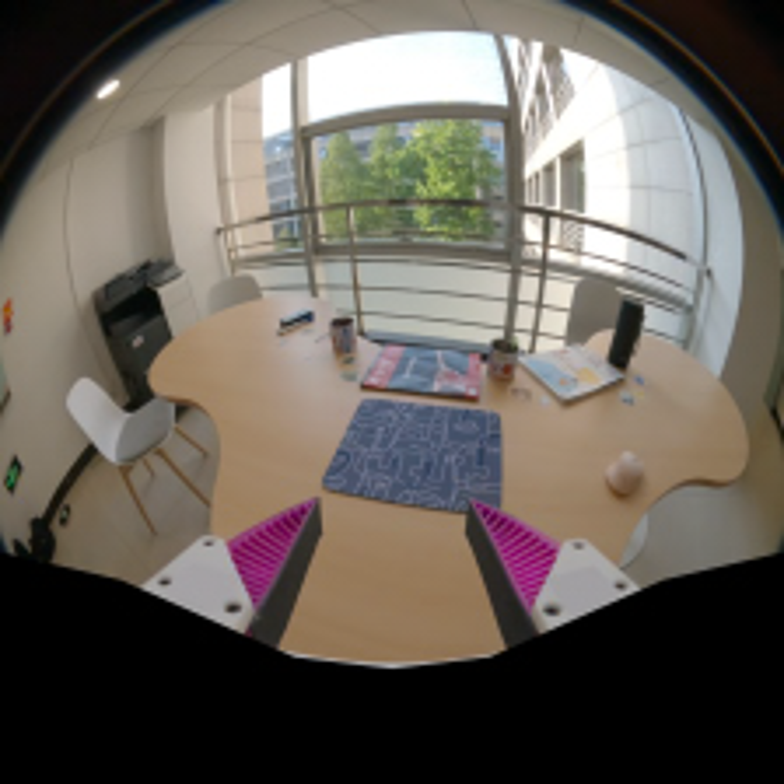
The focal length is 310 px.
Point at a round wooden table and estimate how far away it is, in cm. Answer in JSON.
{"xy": [246, 414], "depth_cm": 67.0}
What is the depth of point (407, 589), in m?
0.350
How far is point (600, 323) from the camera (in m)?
1.317
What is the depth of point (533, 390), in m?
0.682
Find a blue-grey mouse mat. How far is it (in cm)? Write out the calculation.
Location: (414, 453)
Edges: (337, 448), (497, 464)
Apparent span = sqrt((497 - 337)**2 + (464 - 448)**2) = 161 px
Actual span ~ 29.8 cm
Distance = focal length * actual span / apparent span = 310 * 29.8 / 161 = 57.4 cm
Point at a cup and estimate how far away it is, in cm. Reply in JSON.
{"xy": [344, 341], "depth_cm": 85.0}
